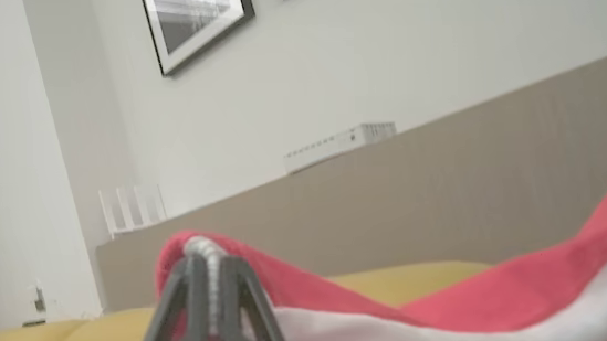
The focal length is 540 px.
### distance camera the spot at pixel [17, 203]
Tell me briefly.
I'd estimate 2.05 meters.

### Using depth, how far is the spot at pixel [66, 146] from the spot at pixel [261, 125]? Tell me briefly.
About 0.72 meters apart.

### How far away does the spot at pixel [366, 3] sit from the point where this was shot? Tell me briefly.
The camera is 1.30 meters from the spot at pixel [366, 3].

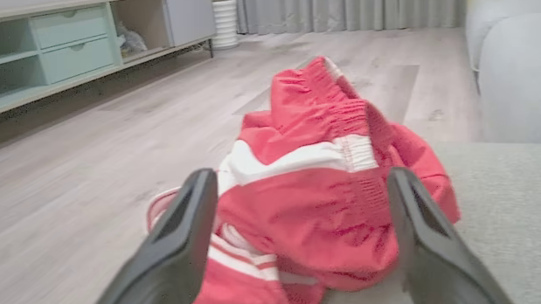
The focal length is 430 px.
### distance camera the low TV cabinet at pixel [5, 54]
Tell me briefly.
I'd estimate 1.86 meters.

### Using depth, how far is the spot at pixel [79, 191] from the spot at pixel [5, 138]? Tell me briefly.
About 0.78 meters apart.

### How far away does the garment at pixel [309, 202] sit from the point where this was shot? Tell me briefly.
The camera is 0.24 meters from the garment at pixel [309, 202].

